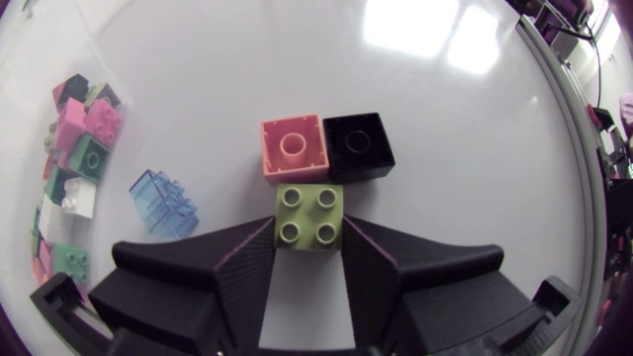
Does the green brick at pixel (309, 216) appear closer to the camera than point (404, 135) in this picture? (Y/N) Y
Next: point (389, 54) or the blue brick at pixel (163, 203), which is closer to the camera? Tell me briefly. Going with the blue brick at pixel (163, 203).
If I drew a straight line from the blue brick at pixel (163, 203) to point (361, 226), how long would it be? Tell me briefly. 9.4 centimeters or so.
